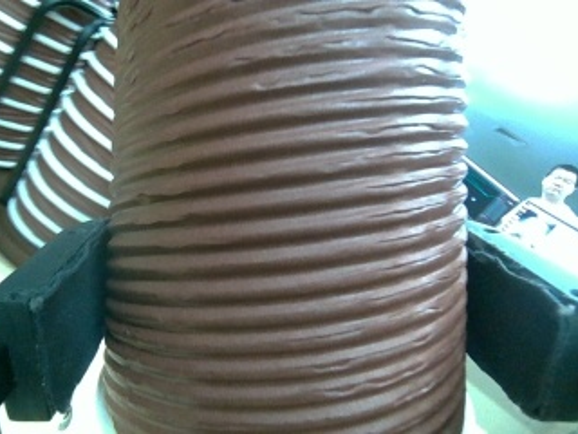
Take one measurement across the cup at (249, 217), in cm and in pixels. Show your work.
True size ≈ 6.5 cm
Edge pixels: (112, 217), (463, 217)
Apparent size = 463 - 112 = 351 px
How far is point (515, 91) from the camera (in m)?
3.346
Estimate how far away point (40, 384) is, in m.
0.062
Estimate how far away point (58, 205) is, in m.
0.205
